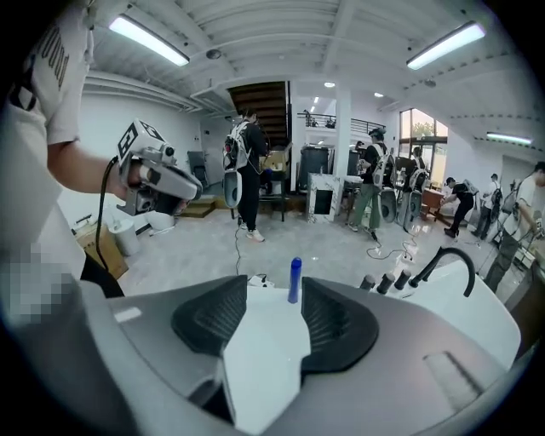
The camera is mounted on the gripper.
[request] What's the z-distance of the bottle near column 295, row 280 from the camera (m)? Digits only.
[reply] 0.36
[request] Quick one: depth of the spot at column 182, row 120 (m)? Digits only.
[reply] 2.44
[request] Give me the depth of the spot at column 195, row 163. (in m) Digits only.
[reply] 2.98
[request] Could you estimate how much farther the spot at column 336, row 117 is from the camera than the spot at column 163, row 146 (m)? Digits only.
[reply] 1.74
